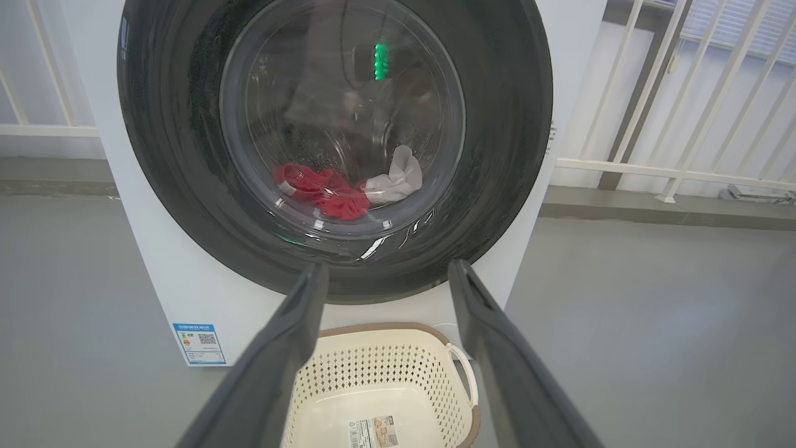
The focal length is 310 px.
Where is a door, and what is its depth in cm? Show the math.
Location: (504, 124)
Endpoints: (135, 152), (544, 152)
Size in the image = 544 - 135 = 409 px
Real size: about 44.5 cm
Depth = focal length * real size / size in the image = 310 * 44.5 / 409 = 33.7 cm
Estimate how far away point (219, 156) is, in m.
0.356
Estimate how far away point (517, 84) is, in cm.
31.3
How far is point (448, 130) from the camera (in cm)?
38.9
